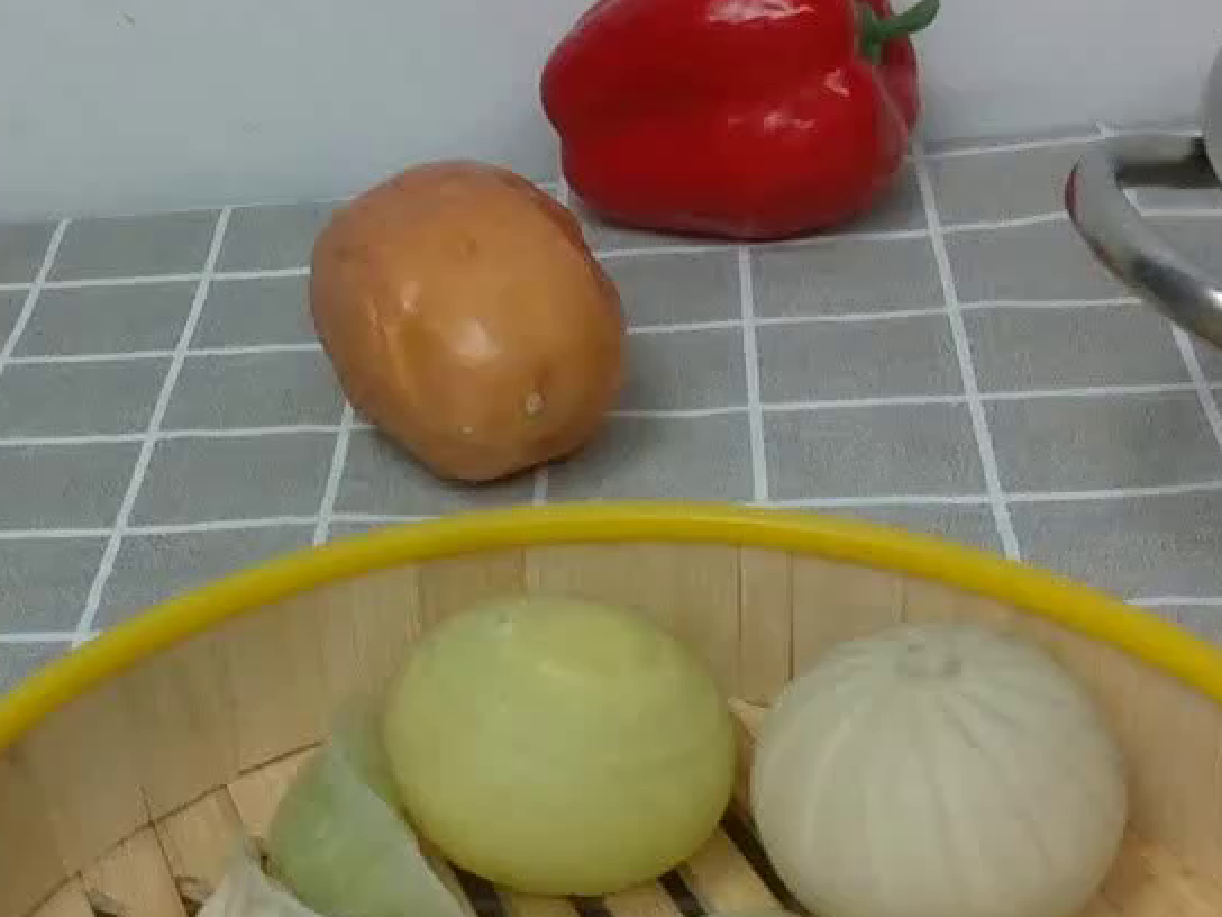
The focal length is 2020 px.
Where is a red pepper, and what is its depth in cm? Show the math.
Pixel: (724, 68)
Opposite edges: (560, 144), (908, 37)
Span in pixels = √((908 - 560)² + (144 - 37)²) = 364 px
Real span ≈ 8.6 cm
Distance = focal length × real span / span in pixels = 2020 × 8.6 / 364 = 47.7 cm
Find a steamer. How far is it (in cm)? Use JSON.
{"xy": [243, 675], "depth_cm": 34.7}
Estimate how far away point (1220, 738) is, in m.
0.296
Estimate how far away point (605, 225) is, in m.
0.524
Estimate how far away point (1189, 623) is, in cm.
37.3
